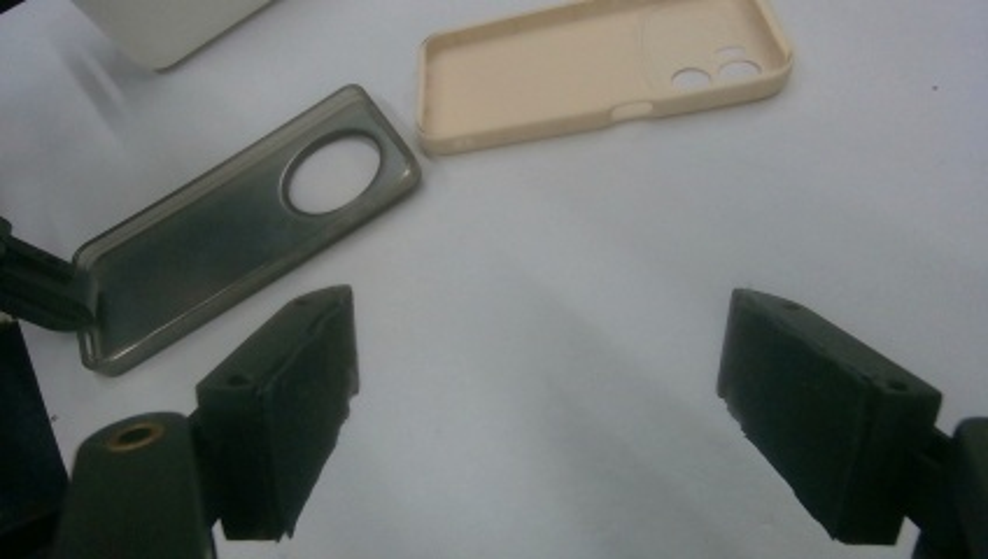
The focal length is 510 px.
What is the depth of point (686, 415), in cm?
16.3
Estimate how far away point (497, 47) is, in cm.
26.8
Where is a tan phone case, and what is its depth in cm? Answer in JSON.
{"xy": [560, 71], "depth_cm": 24.9}
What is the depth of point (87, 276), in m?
0.24
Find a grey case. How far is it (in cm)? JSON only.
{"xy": [234, 234], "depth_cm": 24.0}
